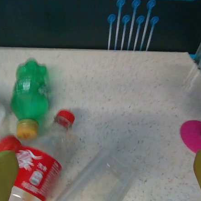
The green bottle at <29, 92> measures 5.6 centimetres across.
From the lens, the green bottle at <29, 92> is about 28.9 centimetres away.
